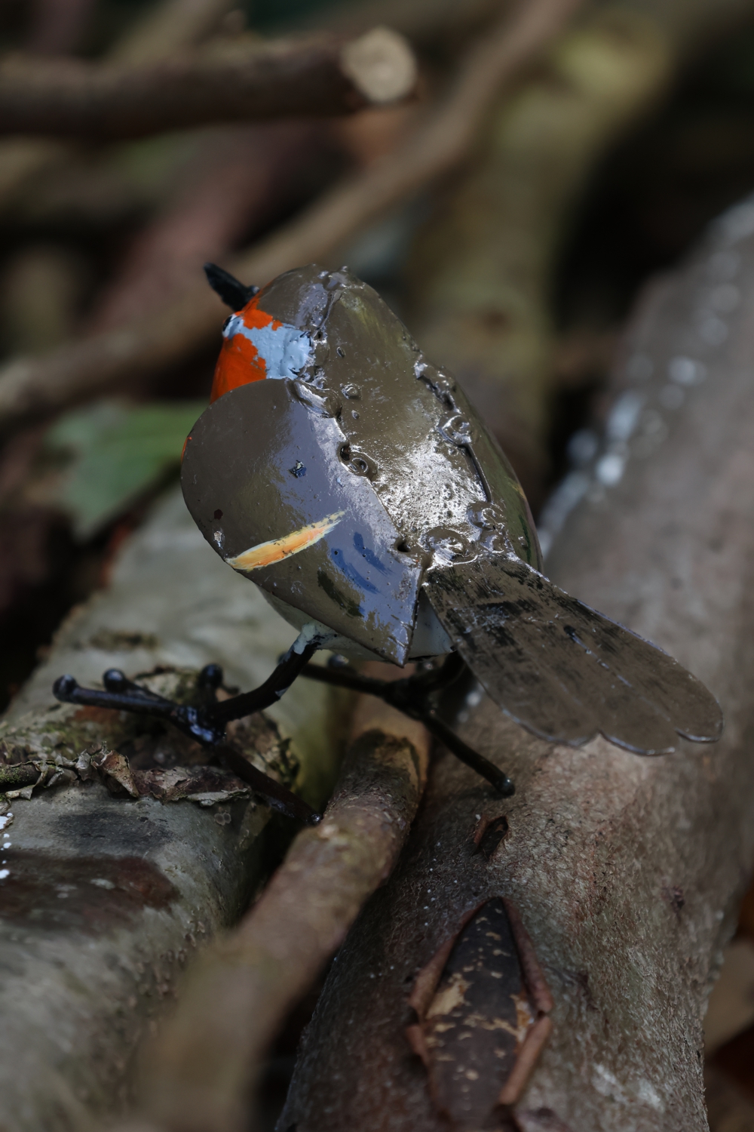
Q1. Looking at this photo, what's the depth of the metal bird sculpture?
A1. 227 mm

Q2. Is the separation between the green leaf and the camera under 550 mm? (Y/N)
A2. Y

Q3. Depth of pixel x=93, y=878 from the viewer?
A3. 219 mm

